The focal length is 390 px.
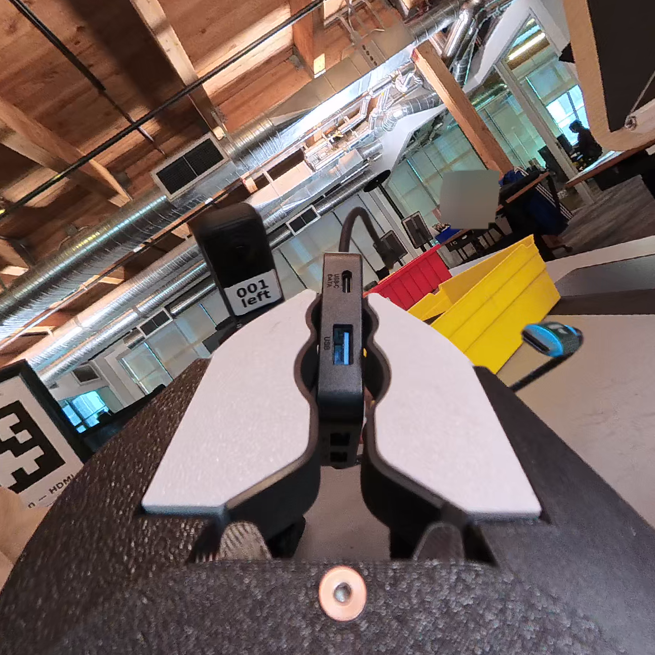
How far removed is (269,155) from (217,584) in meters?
4.433

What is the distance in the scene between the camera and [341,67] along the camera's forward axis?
382.1 cm

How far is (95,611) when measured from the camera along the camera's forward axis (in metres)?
0.052

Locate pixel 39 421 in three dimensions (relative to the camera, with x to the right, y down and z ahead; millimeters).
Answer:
(-553, 181, 786)

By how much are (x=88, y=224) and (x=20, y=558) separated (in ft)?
17.178

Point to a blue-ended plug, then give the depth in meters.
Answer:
(551, 337), 0.382 meters

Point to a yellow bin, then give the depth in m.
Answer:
[494,299], 0.482 m

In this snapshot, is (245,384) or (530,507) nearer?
(530,507)

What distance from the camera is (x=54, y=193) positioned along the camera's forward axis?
3882 millimetres

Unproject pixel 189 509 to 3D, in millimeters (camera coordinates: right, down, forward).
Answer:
(-22, 29, 64)

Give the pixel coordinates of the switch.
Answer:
[339,364]

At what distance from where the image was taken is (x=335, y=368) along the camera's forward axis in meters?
0.108

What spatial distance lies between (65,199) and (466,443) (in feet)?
16.235

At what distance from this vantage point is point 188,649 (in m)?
0.046

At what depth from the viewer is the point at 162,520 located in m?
0.063

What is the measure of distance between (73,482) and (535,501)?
78mm

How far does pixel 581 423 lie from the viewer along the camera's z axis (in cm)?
28.8

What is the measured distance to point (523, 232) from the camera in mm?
3565
